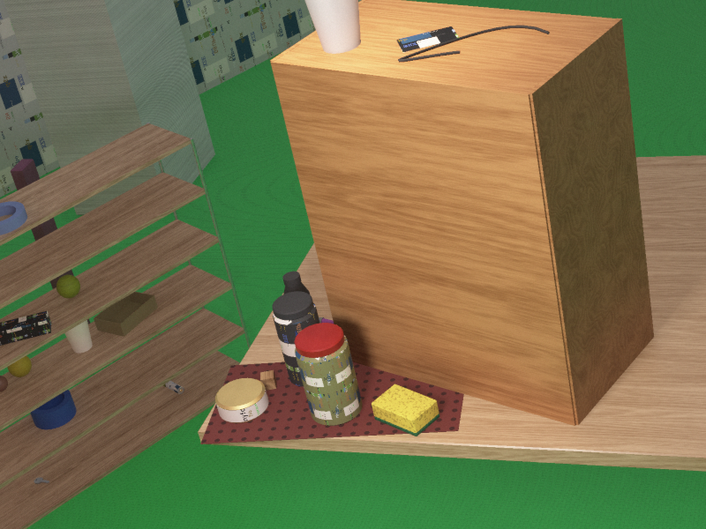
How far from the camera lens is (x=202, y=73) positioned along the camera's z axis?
17.636ft

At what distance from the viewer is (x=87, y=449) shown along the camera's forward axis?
11.555 feet

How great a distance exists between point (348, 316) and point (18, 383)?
51.31 inches

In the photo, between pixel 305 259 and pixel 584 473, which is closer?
pixel 305 259

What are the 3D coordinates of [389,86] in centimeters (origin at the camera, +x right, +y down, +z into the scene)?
(5.2, -25.3, 197.7)

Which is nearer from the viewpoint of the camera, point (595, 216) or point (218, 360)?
point (595, 216)

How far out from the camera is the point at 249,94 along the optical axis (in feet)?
17.38

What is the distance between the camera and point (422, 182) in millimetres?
2038

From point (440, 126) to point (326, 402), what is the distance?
505 millimetres

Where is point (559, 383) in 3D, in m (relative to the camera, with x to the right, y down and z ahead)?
(0.310, 0.178, 2.082)

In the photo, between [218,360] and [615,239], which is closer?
[615,239]

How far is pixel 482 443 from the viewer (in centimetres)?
212.0

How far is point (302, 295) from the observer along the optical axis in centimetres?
229.1

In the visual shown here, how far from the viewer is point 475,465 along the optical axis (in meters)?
3.19

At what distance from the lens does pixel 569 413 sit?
2104 mm

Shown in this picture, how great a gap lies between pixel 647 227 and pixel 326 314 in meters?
0.61

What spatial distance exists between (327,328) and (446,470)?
1099 mm
